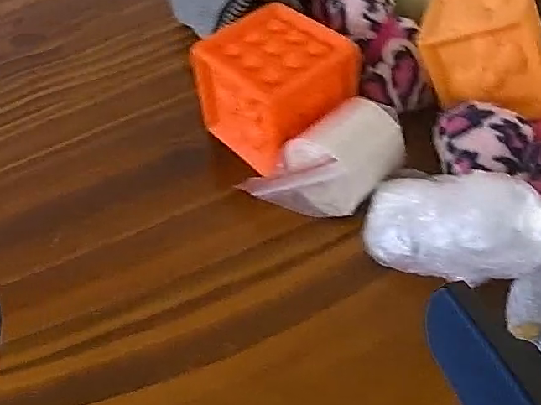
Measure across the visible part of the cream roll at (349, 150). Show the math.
True size ≈ 5.7 cm
Opposite edges: (288, 209), (391, 112)
Size in pixels = √((391 - 288)² + (209 - 112)²) = 141 px
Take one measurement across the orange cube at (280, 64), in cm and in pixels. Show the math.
True size ≈ 7.2 cm
Opposite edges: (209, 131), (323, 25)
Size in pixels = √((323 - 209)² + (131 - 25)²) = 156 px
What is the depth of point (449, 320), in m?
0.095
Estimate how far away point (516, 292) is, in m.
0.147
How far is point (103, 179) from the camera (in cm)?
24.2
